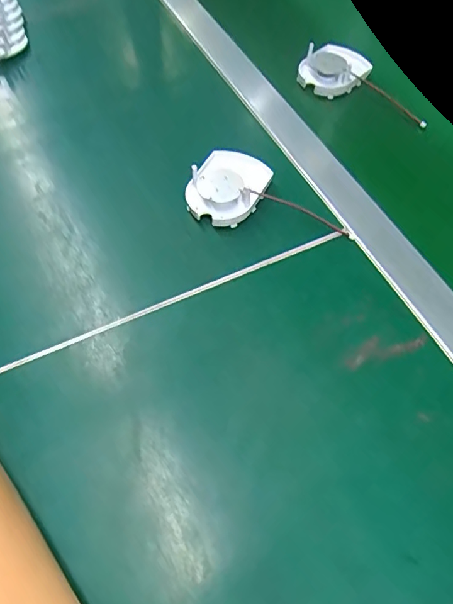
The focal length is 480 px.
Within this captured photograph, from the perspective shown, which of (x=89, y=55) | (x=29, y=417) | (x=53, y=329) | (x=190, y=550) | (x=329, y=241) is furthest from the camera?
(x=89, y=55)

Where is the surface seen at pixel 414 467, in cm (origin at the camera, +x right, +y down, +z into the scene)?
(11.9, 10.5, 30.7)

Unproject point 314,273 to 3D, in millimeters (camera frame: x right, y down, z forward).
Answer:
(70, -23, 385)

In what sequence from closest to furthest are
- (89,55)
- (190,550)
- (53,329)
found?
(190,550)
(53,329)
(89,55)

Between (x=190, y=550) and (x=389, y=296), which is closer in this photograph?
(x=190, y=550)

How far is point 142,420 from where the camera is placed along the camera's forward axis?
0.324 m

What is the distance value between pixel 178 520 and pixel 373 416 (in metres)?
0.142

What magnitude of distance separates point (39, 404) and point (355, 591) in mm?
227

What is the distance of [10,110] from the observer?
1.696ft

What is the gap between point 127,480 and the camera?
0.996ft

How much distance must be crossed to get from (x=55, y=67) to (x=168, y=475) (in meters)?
0.426

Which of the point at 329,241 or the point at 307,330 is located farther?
the point at 329,241

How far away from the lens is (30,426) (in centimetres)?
32.2

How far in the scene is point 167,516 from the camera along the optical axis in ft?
0.966

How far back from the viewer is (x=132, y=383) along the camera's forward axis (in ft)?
1.108

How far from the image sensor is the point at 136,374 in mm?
340

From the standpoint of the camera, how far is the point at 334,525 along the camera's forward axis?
0.948ft

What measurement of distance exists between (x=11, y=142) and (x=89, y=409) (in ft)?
1.017

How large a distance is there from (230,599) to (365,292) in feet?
0.750

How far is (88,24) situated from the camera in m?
0.544

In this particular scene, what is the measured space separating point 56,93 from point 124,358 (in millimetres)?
312

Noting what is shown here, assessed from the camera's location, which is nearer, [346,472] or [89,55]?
[346,472]

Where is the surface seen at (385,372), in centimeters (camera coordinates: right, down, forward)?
(11.2, 5.0, 34.3)
